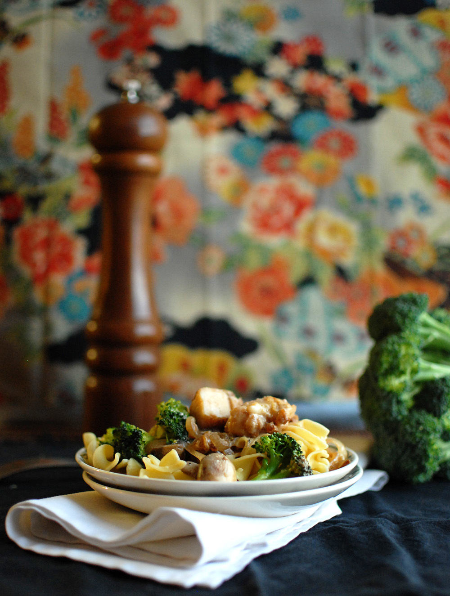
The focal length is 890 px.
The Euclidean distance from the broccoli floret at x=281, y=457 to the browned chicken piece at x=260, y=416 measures 5.2 cm.
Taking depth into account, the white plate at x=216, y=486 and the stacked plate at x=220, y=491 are 0.6 cm apart.
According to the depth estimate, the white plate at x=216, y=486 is 56.0 cm from the camera.
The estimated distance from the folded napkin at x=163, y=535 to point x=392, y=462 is 28.1 cm.
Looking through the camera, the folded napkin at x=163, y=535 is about 55.7 cm away.
